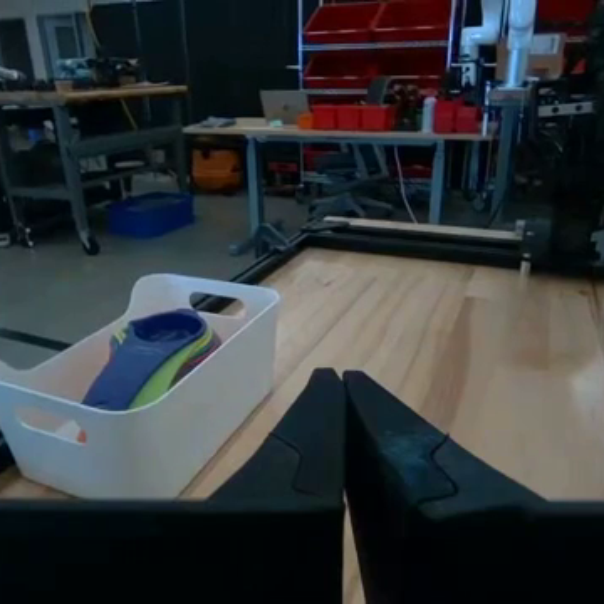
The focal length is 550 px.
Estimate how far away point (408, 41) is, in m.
3.652
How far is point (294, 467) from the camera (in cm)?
6.6
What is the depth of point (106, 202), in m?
4.237
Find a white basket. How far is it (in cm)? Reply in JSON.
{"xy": [150, 445], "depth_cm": 30.6}
